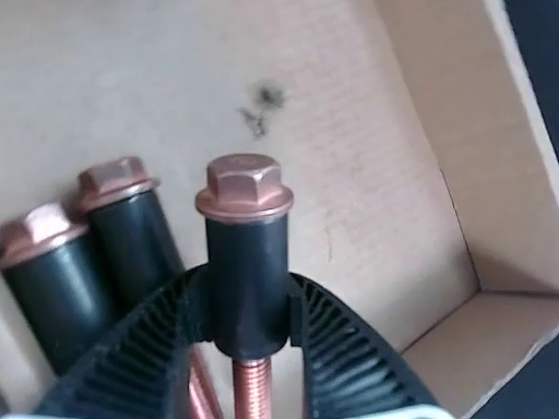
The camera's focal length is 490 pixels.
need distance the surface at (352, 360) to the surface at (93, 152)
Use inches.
roughly 3.5 in
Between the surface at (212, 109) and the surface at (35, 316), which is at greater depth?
the surface at (212, 109)
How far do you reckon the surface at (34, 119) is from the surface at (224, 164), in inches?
roughly 2.4 in
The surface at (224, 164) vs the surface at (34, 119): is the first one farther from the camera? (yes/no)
no
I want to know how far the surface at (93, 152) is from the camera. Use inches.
roughly 5.4 in
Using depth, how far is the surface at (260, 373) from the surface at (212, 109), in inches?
roughly 3.2 in
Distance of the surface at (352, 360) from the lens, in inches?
roughly 3.7 in
